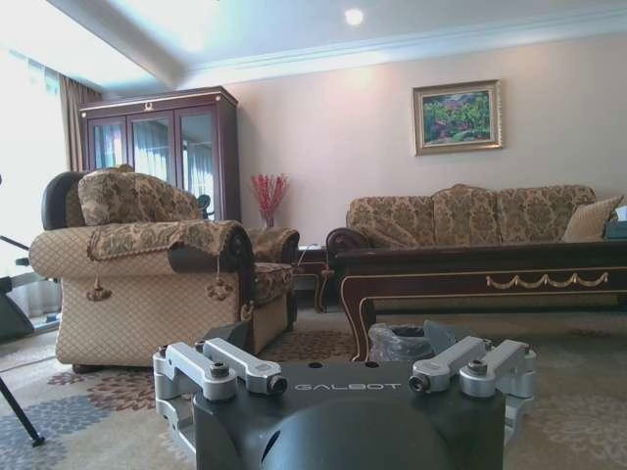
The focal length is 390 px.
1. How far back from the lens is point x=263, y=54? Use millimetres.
about 3896mm
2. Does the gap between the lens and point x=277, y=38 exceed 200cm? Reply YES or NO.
YES
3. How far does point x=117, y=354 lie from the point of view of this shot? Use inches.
about 66.2in
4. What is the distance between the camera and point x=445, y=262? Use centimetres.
about 159.1cm
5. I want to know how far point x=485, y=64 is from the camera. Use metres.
about 3.557m
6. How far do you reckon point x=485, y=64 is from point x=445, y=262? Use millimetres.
about 2823mm
